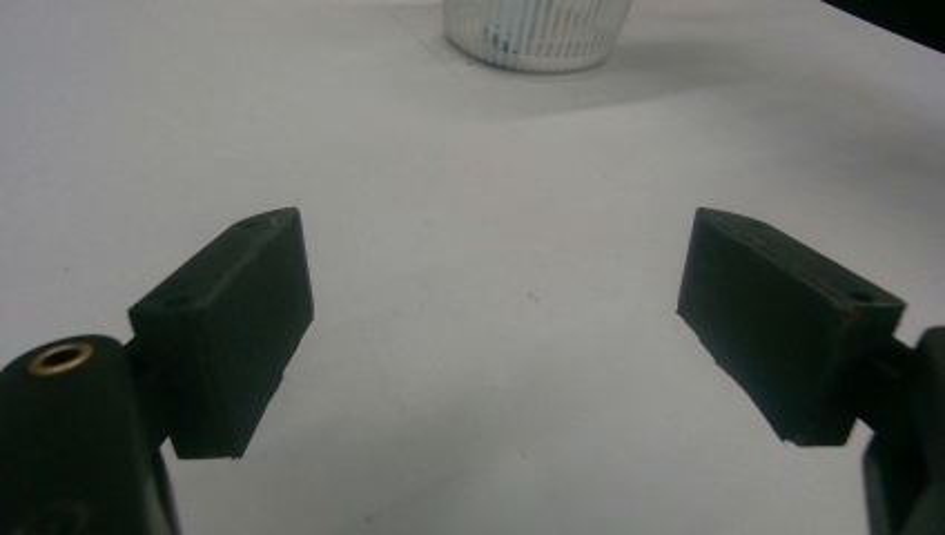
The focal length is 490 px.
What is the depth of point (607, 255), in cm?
20.9
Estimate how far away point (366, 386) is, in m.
0.150
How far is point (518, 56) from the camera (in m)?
0.310
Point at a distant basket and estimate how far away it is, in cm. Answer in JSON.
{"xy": [536, 34], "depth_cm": 29.9}
